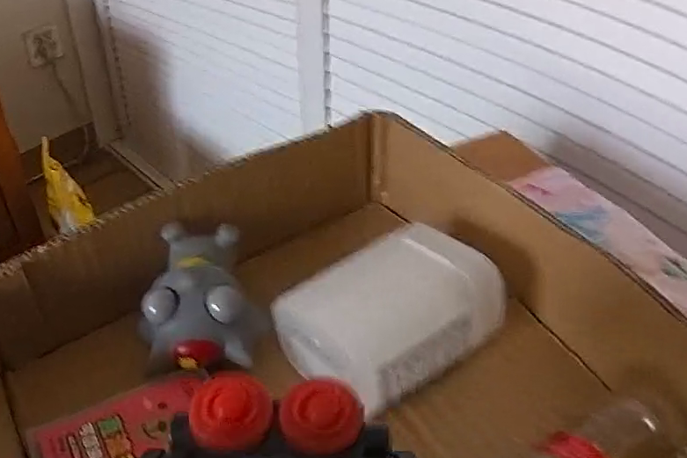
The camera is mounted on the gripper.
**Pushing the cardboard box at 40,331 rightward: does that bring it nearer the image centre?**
Yes.

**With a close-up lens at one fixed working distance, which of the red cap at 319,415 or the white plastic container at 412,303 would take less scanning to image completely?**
The red cap.

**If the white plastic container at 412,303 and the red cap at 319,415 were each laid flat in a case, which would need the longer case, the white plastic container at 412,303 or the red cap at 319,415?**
The white plastic container.

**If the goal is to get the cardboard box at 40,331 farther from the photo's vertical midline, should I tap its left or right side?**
Right.

